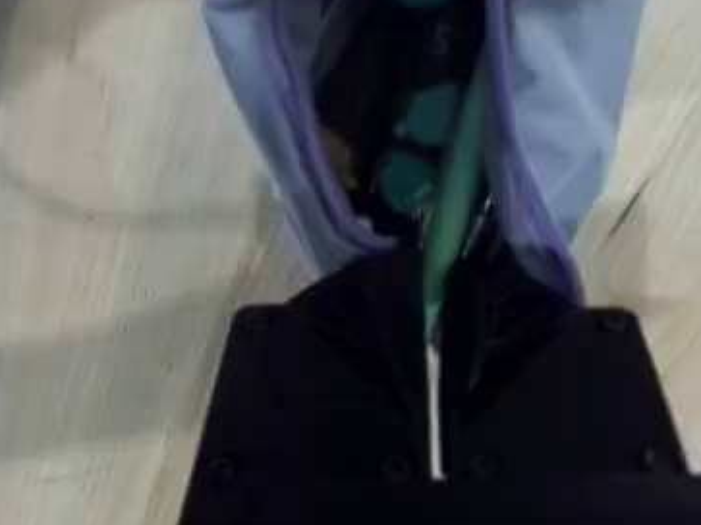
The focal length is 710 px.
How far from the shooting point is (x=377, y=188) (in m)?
0.235

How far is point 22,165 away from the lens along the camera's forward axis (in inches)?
10.56

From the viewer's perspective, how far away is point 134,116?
258 mm

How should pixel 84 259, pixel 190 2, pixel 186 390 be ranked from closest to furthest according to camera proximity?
pixel 190 2 → pixel 84 259 → pixel 186 390

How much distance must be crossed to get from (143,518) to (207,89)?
0.723 feet

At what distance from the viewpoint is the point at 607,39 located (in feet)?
0.602

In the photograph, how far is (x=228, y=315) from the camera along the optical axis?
11.85 inches

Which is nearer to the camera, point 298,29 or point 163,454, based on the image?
point 298,29

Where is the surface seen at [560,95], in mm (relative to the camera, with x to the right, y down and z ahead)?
(56, -44, 181)

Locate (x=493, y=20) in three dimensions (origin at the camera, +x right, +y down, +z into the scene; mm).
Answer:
(37, -63, 178)

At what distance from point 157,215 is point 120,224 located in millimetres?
15

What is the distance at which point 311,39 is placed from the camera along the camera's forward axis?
0.669ft

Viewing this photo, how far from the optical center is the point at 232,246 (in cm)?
28.4

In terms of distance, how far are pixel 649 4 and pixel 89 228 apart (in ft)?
0.725

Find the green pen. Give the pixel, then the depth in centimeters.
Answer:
(454, 174), 19.2 centimeters

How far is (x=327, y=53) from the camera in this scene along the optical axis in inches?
8.77

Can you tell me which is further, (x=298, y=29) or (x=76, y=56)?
(x=76, y=56)

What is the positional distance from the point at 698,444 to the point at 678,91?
186mm

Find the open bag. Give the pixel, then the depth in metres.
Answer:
(580, 78), 0.183 metres
